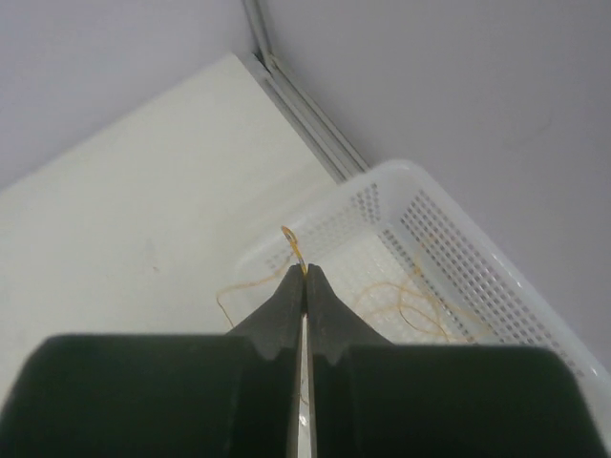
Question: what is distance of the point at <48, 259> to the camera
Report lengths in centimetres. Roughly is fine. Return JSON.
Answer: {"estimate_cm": 58}

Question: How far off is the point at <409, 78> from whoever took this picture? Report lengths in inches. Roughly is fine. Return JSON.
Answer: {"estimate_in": 14}

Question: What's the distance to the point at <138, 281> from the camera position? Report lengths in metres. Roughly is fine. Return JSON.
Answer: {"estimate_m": 0.54}

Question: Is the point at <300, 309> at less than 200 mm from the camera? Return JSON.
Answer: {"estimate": true}

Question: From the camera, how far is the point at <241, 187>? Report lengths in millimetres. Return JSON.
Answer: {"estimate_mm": 574}

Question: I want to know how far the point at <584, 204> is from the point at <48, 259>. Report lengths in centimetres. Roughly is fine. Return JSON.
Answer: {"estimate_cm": 68}

